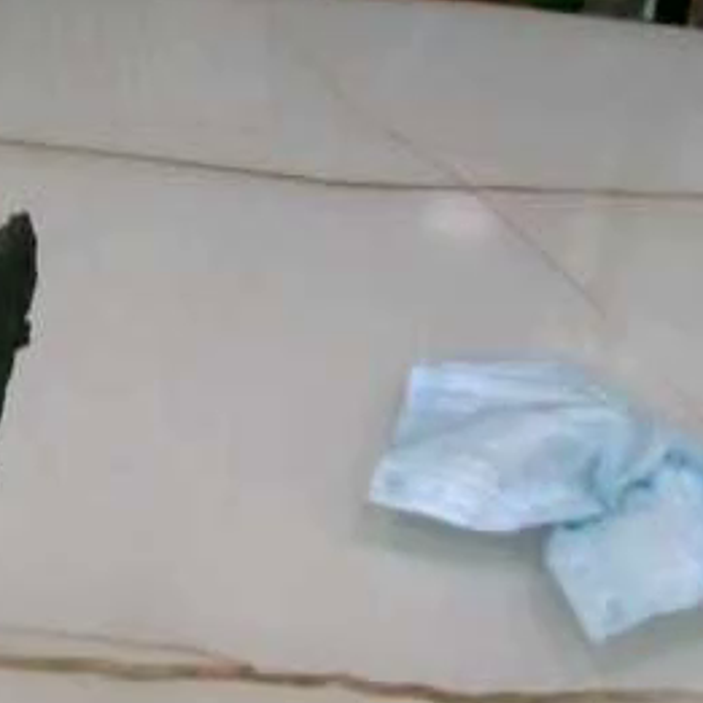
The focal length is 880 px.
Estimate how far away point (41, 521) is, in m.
0.338
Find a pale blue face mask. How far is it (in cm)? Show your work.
Location: (502, 445)
Edges: (548, 563), (643, 412)
Size in the image = √((643 - 548)² + (563 - 412)²) = 178 px
Actual size ≈ 6.5 cm
Distance from the camera = focal length × actual size / size in the image = 880 × 6.5 / 178 = 32.1 cm
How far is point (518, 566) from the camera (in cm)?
31.3
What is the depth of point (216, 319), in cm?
43.3
